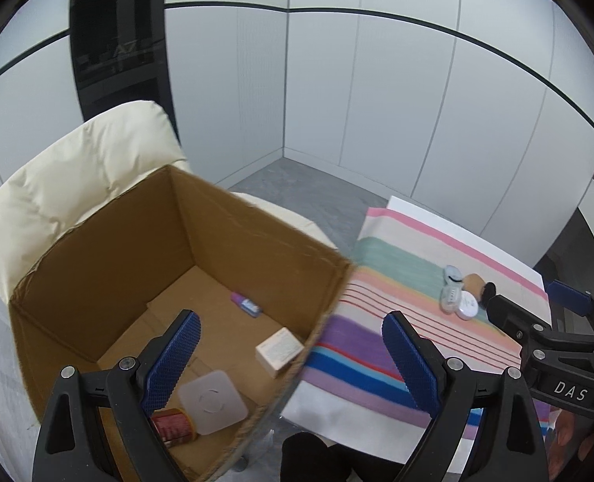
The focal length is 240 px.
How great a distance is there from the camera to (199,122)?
0.94m

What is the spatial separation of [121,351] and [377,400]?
1.331 ft

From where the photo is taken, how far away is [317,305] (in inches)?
10.99

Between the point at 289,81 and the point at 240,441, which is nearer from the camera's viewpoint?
the point at 240,441

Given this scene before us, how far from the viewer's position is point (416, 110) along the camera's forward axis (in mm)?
930

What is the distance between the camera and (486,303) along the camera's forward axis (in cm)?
34.2

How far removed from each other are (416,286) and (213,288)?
0.37 m

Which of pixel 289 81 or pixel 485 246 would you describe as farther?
pixel 289 81

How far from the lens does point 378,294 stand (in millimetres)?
375

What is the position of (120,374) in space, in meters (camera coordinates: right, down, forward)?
(-0.058, 0.044, 0.054)

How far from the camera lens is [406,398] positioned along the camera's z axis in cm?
25.5

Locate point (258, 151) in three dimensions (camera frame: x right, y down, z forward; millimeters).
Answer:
(-232, -553, 1396)

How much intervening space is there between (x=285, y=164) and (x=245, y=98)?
559 mm

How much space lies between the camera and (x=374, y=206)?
1.30 meters

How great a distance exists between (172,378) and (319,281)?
189 millimetres

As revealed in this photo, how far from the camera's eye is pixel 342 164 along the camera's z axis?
4.566 ft

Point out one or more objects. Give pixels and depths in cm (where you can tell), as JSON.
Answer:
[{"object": "cream chair", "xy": [76, 170]}, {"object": "purple tube", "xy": [247, 303], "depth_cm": 37.8}]
